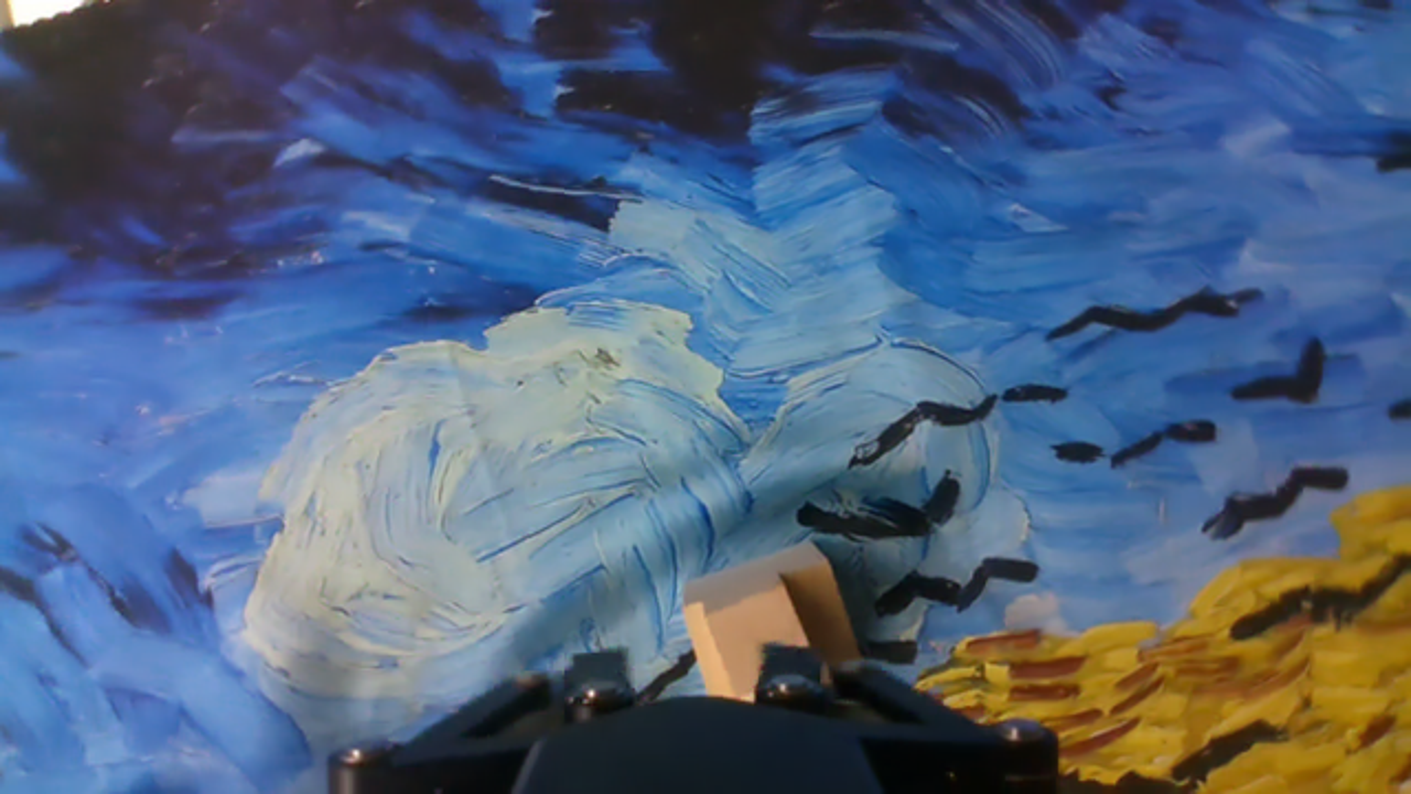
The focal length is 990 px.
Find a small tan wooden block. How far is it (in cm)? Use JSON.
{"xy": [766, 603], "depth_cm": 34.3}
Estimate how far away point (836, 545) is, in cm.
42.9
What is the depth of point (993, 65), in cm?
44.2
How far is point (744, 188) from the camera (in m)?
0.435
